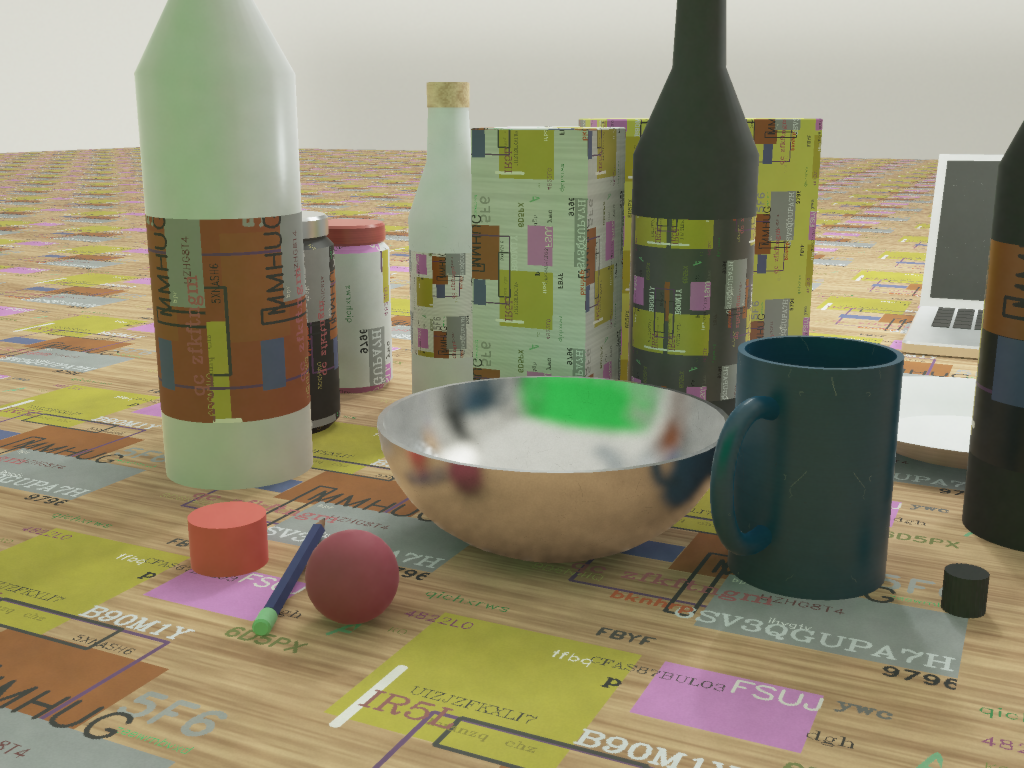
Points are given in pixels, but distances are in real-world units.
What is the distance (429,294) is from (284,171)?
18.7cm

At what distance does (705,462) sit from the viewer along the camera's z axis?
0.505 metres

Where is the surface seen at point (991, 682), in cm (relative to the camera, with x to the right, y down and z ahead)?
(18.4, 11.4, 42.4)

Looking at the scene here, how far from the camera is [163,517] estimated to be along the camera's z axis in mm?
596

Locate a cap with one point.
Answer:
[965, 590]

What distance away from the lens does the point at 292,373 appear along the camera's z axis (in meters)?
0.646

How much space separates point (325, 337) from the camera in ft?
2.420

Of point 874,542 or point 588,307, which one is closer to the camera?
point 874,542

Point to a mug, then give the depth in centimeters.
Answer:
(809,465), 48.1 centimeters

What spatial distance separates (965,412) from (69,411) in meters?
0.641

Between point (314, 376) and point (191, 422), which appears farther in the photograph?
point (314, 376)

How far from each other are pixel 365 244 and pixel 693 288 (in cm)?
28.2

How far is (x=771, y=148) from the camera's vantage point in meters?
0.799

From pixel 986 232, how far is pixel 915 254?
50.9cm

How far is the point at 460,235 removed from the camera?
0.772 meters

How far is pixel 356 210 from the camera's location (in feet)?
7.843

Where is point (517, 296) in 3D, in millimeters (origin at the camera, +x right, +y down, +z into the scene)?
(3, -52, 654)

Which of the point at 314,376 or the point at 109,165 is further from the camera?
the point at 109,165

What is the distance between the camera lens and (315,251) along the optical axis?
0.719 meters
